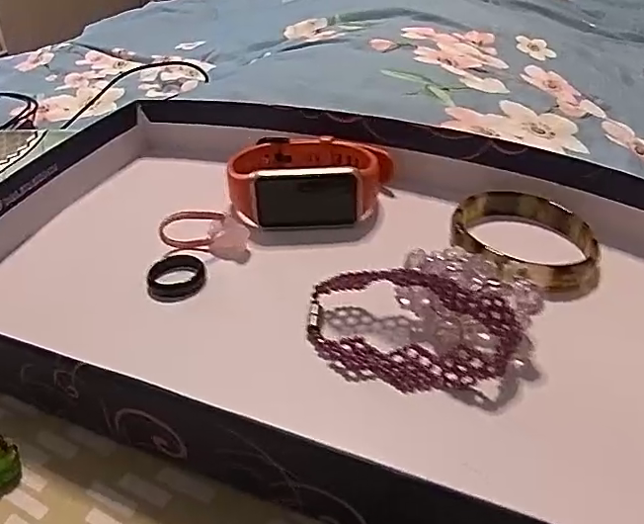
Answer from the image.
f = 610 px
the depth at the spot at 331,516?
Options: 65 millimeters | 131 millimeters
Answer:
131 millimeters
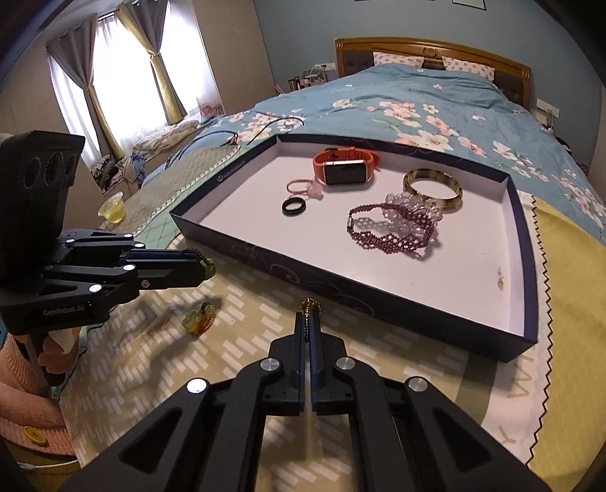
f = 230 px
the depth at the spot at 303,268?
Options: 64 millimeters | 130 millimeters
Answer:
130 millimeters
